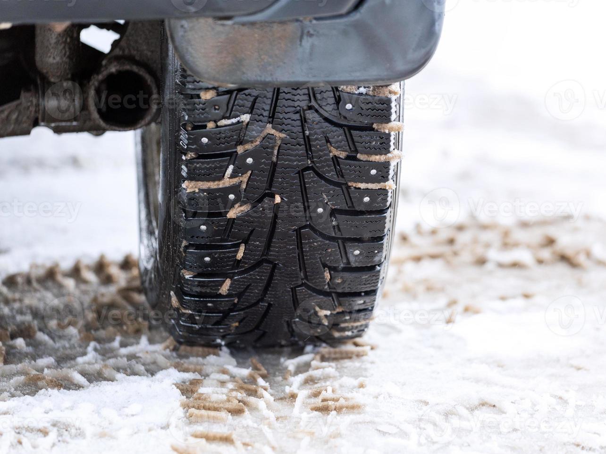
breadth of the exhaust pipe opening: 7.0 centimeters
